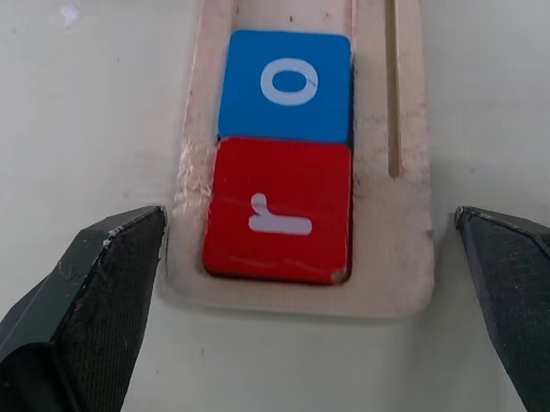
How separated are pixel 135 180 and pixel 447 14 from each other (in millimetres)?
93

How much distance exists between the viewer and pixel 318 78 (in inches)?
4.03

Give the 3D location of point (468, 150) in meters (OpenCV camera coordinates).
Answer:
(0.047, -0.014, 0.103)

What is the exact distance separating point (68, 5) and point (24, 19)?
0.042 ft

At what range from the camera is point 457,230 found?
0.101 metres

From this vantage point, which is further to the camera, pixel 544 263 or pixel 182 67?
pixel 182 67

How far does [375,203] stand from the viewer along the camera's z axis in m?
0.097

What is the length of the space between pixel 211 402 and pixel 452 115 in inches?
3.42

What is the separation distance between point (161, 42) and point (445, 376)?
10.9 cm

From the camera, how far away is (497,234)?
3.33 inches

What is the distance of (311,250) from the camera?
0.299 ft

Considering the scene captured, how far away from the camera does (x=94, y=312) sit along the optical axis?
2.61 inches

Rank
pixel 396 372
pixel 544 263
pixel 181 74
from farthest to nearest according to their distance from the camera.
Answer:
pixel 181 74
pixel 396 372
pixel 544 263

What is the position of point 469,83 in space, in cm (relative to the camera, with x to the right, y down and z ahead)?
(5.0, -3.1, 10.7)

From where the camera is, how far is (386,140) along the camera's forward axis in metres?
0.102

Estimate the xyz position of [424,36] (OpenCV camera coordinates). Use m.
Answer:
(0.040, -0.045, 0.111)

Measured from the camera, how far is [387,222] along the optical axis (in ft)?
0.316

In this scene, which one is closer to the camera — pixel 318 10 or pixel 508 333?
pixel 508 333

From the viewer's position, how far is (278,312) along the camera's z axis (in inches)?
3.78

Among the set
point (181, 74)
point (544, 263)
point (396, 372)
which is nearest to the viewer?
point (544, 263)

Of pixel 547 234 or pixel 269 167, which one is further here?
pixel 269 167

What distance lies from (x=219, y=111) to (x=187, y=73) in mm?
21
